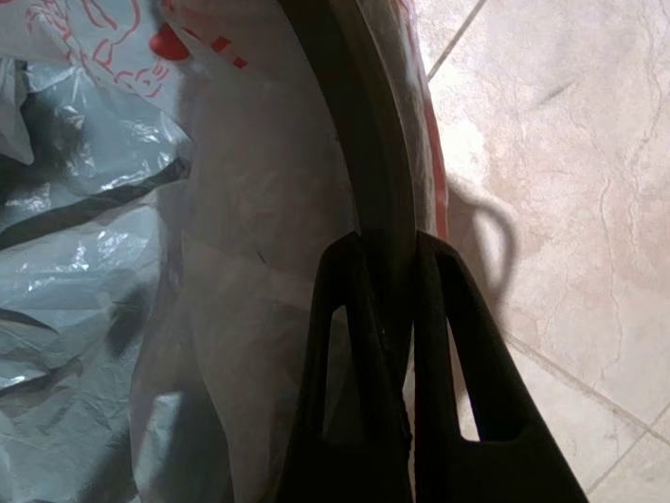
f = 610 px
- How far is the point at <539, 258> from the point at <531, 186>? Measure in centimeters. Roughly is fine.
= 5
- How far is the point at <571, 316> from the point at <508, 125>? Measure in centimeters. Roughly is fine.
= 15
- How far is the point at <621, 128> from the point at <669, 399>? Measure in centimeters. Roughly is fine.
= 22
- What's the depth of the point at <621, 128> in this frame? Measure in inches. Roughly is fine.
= 16
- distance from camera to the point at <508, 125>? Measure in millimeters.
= 408
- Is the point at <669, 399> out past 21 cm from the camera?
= Yes.
